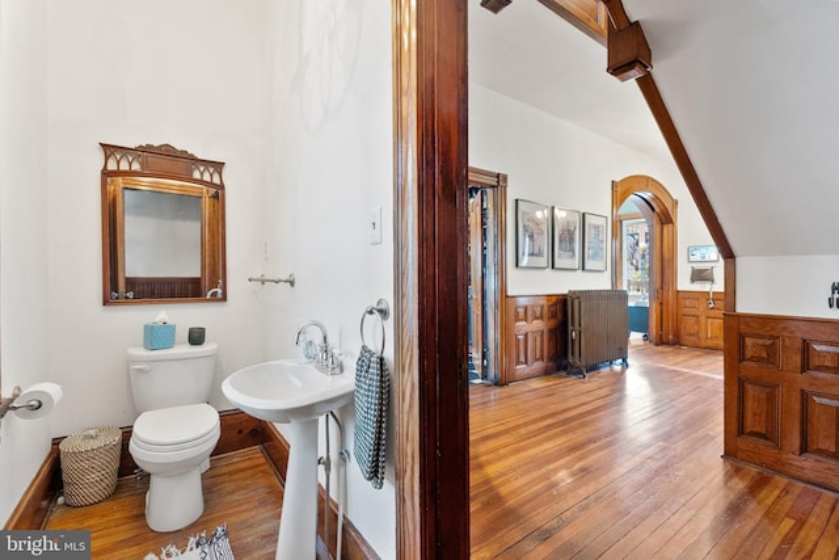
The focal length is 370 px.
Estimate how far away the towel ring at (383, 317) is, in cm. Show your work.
Edge pixels: (386, 300), (379, 353)
Physical size ≈ 17.4 cm
Size in pixels = √((386 - 379)² + (353 - 300)²) = 53 px
Depth = focal length × physical size / size in pixels = 370 × 17.4 / 53 = 121.5 cm
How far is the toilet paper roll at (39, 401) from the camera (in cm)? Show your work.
Edge pixels: (14, 400), (61, 400)
Physical size ≈ 16.3 cm
Size in pixels = 61 - 14 = 47 px
Depth = focal length × physical size / size in pixels = 370 × 16.3 / 47 = 128.3 cm
